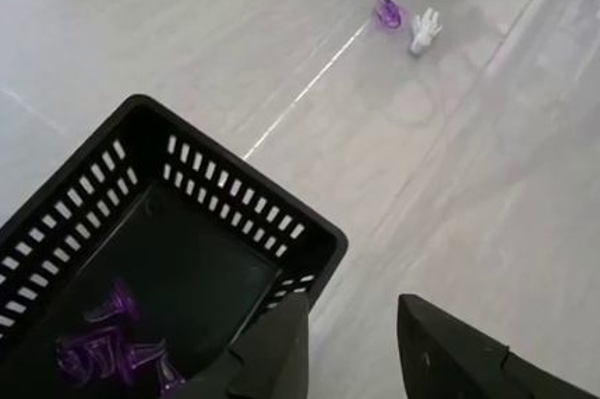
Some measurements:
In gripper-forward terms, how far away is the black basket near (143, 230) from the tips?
4.5 in.
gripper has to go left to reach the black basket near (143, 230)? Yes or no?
Yes.
